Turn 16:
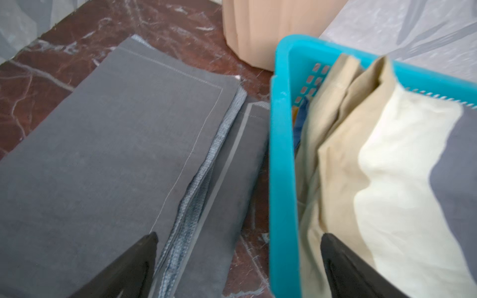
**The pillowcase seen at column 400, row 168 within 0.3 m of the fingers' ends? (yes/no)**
yes

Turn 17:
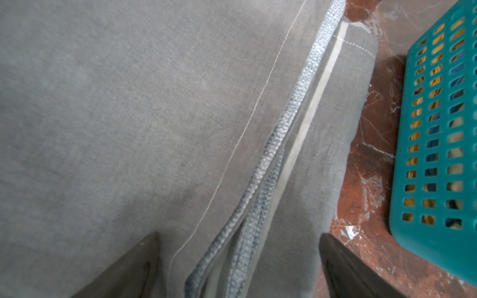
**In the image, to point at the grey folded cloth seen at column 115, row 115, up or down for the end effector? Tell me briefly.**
The answer is up.

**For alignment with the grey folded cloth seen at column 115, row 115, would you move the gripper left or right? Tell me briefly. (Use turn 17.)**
Left, I think.

